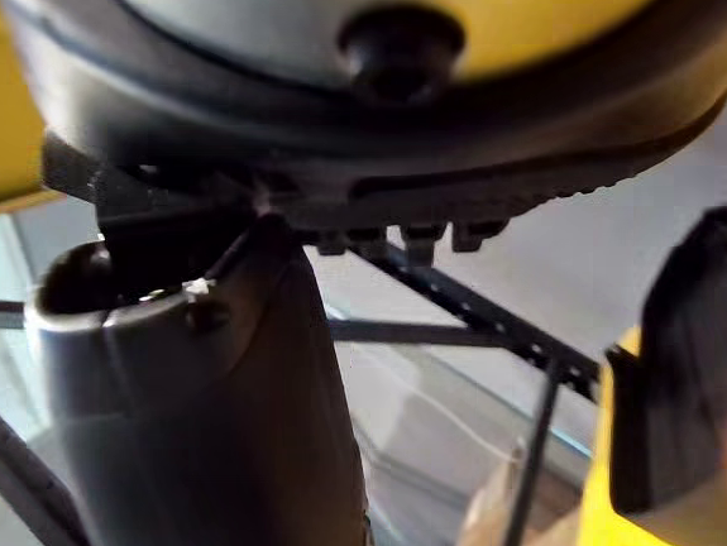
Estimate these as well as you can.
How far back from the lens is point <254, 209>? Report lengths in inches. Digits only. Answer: 2.7
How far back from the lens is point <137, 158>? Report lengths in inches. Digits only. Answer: 2.5
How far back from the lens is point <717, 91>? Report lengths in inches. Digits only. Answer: 2.4
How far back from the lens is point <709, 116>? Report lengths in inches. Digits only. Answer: 2.7
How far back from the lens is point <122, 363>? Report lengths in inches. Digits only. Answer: 2.0
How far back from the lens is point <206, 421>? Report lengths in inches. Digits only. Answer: 2.2
